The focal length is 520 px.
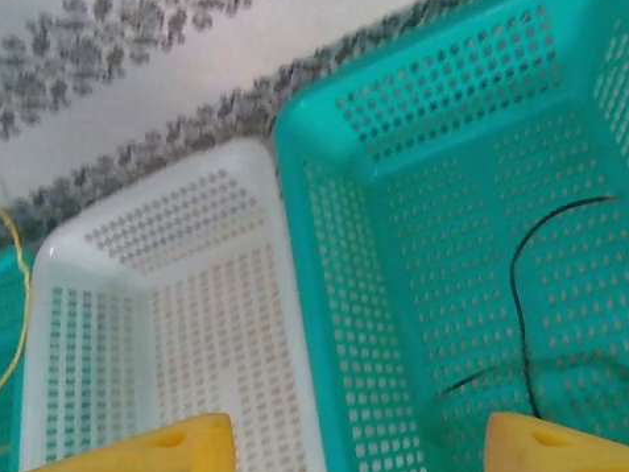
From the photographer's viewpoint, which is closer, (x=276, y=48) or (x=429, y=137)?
(x=276, y=48)

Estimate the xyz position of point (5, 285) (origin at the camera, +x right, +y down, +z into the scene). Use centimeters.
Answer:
(-32.0, 5.2, 56.2)

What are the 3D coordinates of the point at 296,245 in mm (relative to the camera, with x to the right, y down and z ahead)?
(-12, 7, 364)

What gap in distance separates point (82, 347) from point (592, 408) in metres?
0.430

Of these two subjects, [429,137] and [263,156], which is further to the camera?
[429,137]

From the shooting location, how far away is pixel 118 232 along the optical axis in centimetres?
49.7

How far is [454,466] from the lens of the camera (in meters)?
0.362

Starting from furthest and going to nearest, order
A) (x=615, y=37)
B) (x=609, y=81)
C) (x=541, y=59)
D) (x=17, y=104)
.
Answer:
1. (x=17, y=104)
2. (x=541, y=59)
3. (x=609, y=81)
4. (x=615, y=37)

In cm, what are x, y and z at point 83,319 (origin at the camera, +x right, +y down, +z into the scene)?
(-21.6, 7.9, 50.3)

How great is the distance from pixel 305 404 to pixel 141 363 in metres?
0.257

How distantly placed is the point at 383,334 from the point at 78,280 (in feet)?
1.000

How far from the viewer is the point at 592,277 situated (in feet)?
1.161

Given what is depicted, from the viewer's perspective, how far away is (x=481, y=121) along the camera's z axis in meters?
0.425

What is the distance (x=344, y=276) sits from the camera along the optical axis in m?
0.382

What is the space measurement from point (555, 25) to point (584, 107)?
2.83 inches

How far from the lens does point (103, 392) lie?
1.601 feet

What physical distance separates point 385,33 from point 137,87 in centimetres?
20.4

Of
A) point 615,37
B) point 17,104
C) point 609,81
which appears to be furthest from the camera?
point 17,104

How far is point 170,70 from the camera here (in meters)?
0.420

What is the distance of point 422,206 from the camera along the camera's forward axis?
43.6 cm

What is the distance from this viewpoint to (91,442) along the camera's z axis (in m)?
0.462

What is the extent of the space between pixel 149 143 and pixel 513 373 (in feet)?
1.231

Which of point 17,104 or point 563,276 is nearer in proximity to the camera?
point 563,276
